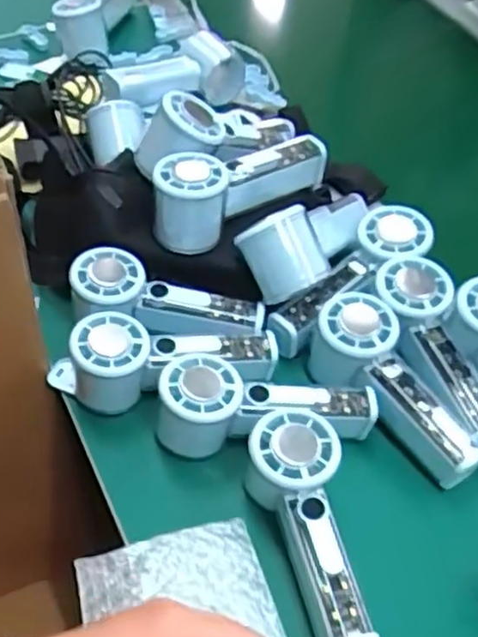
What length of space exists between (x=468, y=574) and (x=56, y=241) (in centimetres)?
43.3

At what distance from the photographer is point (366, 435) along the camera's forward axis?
50.3 centimetres

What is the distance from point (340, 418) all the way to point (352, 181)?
0.902 ft

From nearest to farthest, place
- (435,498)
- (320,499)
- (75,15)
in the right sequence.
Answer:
(320,499) < (435,498) < (75,15)

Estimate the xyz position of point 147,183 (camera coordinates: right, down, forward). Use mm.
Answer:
(-77, -110, 577)

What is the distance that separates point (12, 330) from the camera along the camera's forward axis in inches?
19.29

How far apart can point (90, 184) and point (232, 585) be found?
33.8 cm

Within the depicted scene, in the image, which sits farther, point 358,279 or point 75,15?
point 75,15

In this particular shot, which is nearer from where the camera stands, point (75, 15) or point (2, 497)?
point (2, 497)

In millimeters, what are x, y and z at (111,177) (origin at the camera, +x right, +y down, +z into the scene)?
(-106, -115, 569)

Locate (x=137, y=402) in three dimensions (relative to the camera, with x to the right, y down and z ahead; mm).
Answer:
(-78, 65, 514)

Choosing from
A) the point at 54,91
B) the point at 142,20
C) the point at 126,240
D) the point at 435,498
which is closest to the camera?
the point at 435,498

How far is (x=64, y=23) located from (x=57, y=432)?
0.506m

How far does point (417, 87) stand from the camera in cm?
117.7

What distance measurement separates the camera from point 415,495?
0.496 metres

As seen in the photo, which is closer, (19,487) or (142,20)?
(19,487)

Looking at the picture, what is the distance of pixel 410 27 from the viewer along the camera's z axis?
3.603 ft

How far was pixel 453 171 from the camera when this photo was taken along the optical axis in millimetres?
1216

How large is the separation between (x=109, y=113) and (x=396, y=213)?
282 millimetres

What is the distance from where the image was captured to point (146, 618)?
0.296 meters

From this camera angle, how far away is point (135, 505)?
1.607 ft

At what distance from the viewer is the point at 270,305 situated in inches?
21.39

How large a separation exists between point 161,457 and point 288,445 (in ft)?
0.362
